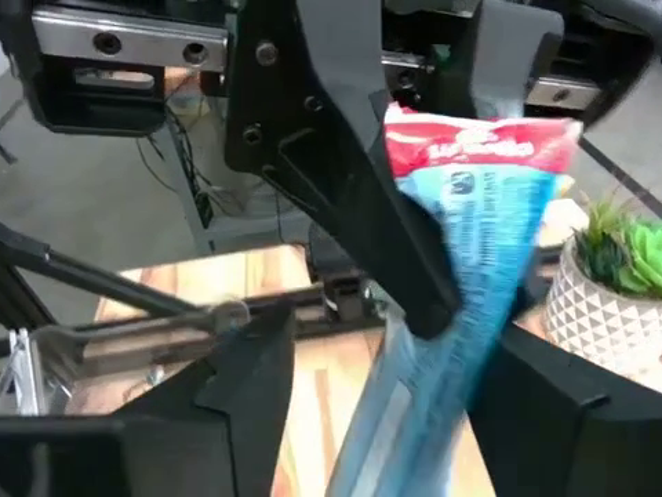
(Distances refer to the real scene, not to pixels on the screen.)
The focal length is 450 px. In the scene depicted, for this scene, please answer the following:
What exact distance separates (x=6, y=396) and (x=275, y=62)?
0.525 metres

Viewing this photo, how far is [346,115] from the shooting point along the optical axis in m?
0.093

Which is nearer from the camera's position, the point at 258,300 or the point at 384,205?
the point at 384,205

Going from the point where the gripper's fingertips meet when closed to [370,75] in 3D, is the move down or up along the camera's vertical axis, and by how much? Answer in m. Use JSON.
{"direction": "up", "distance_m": 0.055}

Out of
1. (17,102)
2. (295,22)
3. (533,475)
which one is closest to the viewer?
(533,475)

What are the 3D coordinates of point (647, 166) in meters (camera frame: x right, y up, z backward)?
(1.588, 0.412, -2.204)

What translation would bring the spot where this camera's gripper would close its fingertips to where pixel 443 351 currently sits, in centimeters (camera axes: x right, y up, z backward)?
(1.0, -0.3, 2.0)

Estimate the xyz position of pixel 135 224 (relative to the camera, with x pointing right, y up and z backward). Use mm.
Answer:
(-941, 117, -2177)

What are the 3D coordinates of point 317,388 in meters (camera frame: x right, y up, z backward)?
(-0.015, -0.165, -0.532)

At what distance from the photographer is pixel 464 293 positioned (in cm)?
8.6

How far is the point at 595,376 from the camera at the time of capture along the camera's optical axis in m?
0.068

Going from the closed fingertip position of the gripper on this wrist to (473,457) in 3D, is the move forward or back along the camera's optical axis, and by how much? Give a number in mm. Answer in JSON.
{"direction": "forward", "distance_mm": 347}

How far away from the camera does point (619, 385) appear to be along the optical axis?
0.065 m

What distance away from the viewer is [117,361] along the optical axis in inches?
22.58

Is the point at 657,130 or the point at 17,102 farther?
the point at 17,102

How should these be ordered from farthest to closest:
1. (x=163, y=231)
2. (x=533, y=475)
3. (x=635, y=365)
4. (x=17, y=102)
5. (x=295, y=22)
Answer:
(x=17, y=102)
(x=163, y=231)
(x=635, y=365)
(x=295, y=22)
(x=533, y=475)

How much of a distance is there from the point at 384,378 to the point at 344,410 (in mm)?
438

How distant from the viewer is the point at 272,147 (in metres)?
0.123

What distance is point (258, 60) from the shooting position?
10.3 cm

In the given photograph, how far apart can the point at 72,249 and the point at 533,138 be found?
235.4 cm

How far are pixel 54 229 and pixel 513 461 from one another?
254.9cm

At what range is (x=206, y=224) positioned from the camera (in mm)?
1749

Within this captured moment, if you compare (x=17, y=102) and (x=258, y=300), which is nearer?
(x=258, y=300)

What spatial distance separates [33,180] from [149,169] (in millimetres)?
699

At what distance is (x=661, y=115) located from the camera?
255.2 cm

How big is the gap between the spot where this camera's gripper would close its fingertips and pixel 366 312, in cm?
47.0

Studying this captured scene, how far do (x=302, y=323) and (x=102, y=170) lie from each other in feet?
8.047
